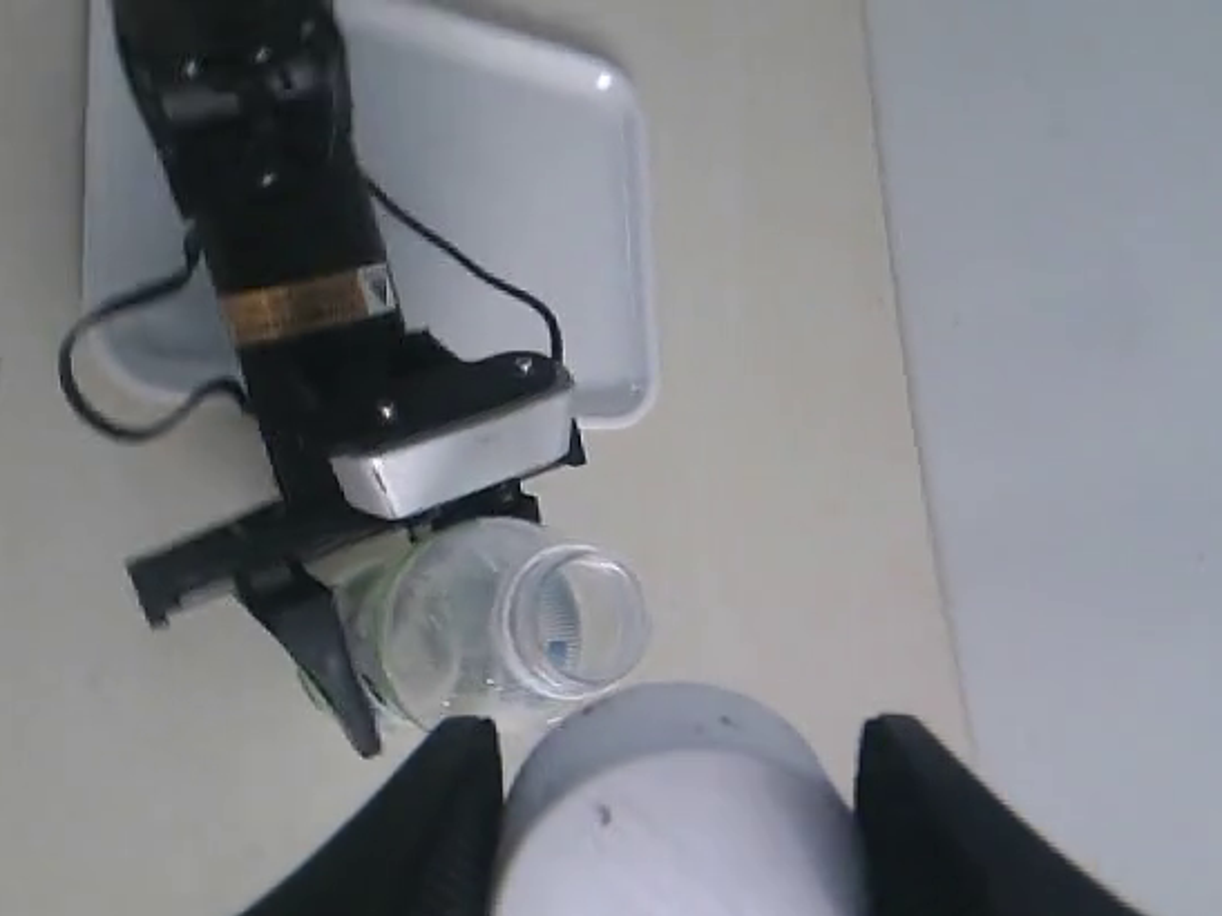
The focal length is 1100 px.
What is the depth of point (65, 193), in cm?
43.7
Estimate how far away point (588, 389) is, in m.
0.551
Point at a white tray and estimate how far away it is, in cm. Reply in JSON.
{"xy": [497, 132], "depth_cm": 54.9}
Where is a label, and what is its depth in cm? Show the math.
Position in the image: (287, 311)
Edges: (228, 323), (394, 288)
Size in the image = √((394 - 228)² + (323 - 288)²) = 170 px
Real size ≈ 5.4 cm
Depth = focal length × real size / size in the image = 1100 × 5.4 / 170 = 34.9 cm
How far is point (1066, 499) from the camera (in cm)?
58.9
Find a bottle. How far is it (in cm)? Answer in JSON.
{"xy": [506, 624], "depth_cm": 28.8}
